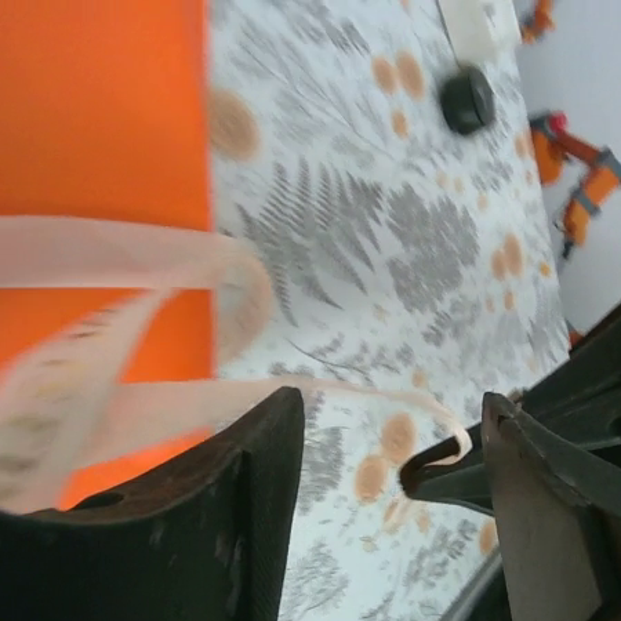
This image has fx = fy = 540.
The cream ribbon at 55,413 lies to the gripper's left.
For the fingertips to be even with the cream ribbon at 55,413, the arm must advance 11 millimeters.
